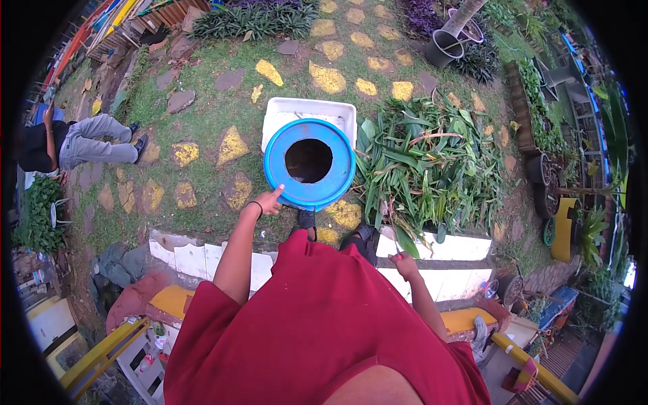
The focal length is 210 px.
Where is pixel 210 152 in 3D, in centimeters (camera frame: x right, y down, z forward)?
(-89.1, -42.8, 136.9)

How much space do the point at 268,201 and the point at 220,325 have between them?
39.0cm

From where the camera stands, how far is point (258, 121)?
143.5 cm

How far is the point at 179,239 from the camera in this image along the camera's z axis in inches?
49.68

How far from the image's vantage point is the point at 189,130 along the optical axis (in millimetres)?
1318

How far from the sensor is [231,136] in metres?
1.381

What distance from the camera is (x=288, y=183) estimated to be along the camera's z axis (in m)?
0.678

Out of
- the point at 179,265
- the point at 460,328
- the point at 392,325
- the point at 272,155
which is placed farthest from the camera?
the point at 179,265

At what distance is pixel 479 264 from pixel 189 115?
281.0cm

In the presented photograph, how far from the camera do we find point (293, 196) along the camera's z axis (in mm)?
681

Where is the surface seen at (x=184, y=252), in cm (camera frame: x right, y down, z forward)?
(-108.9, 33.9, 128.8)

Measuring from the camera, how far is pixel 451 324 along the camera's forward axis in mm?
1201

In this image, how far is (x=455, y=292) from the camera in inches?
56.59

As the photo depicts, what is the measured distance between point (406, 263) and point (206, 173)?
148.3 centimetres

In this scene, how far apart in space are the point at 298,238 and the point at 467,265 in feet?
4.996

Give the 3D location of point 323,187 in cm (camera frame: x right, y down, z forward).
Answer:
(-1.3, -7.1, 69.8)

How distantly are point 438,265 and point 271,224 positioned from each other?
1.324 meters

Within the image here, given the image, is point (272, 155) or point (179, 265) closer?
point (272, 155)

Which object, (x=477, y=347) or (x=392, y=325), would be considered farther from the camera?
(x=477, y=347)

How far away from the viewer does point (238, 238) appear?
456mm

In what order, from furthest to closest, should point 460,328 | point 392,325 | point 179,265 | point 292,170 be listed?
point 179,265
point 460,328
point 292,170
point 392,325

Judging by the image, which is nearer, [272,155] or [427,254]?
[272,155]

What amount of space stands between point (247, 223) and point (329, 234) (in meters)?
1.065
